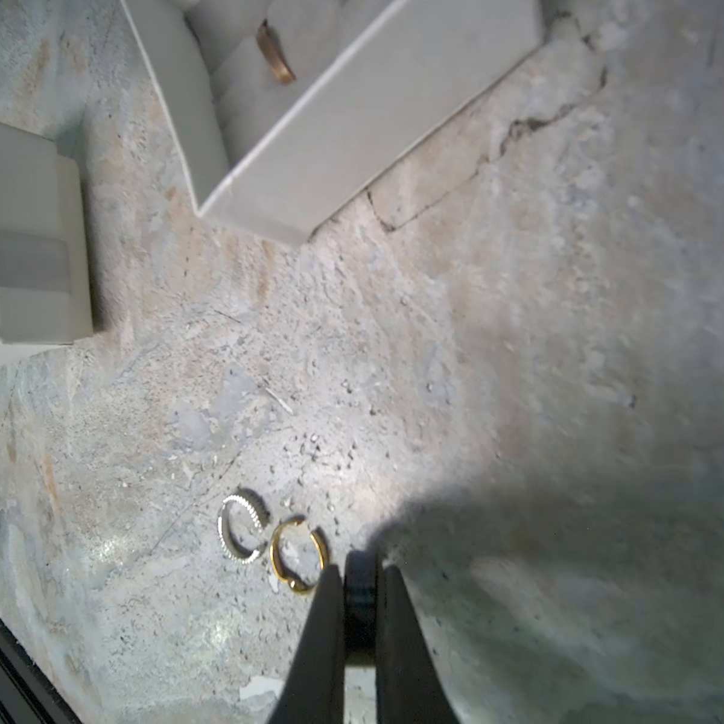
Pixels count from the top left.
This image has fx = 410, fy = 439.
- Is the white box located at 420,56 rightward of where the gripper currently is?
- yes
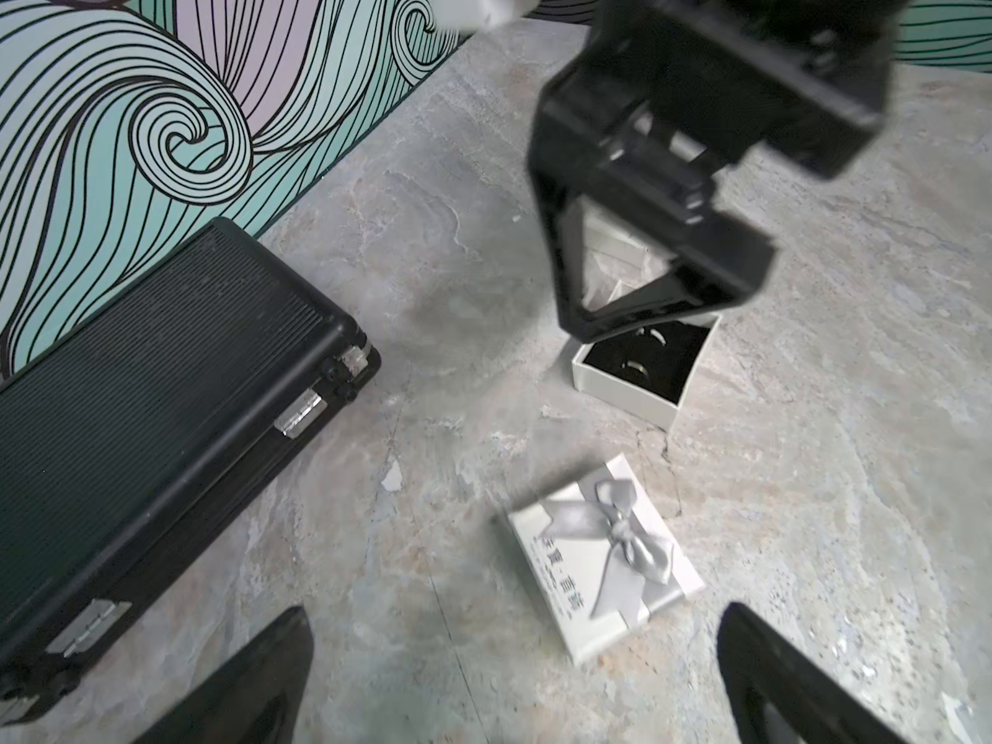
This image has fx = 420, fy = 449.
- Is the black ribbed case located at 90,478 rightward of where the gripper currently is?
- no
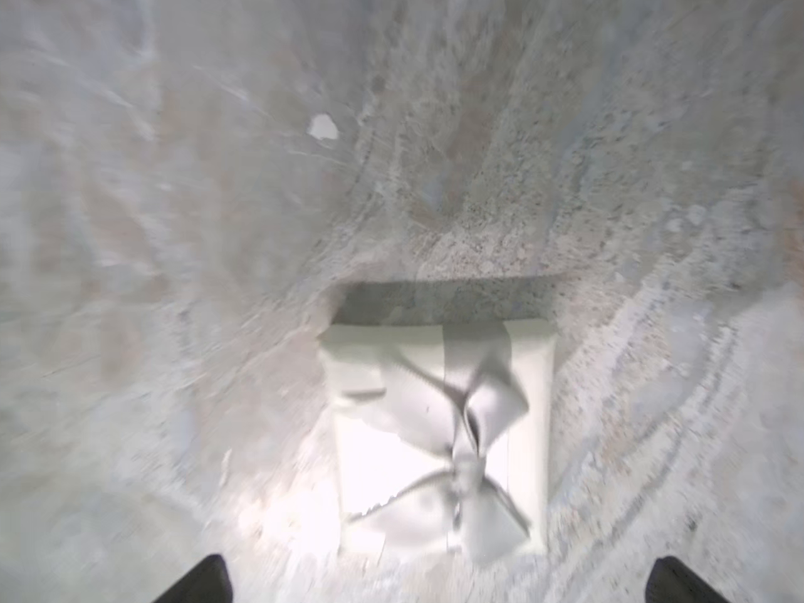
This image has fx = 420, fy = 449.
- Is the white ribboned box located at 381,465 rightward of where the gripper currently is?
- no
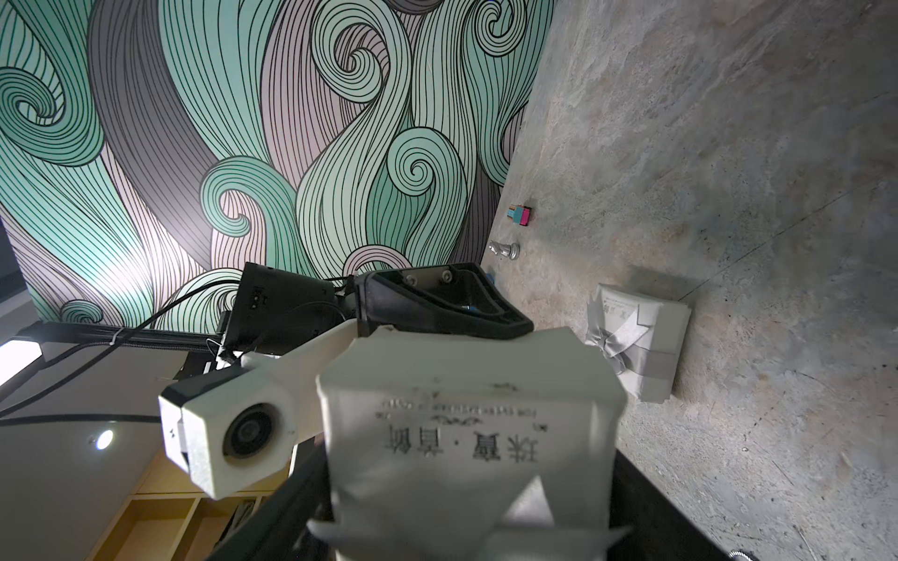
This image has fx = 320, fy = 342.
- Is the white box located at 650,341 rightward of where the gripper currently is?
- yes
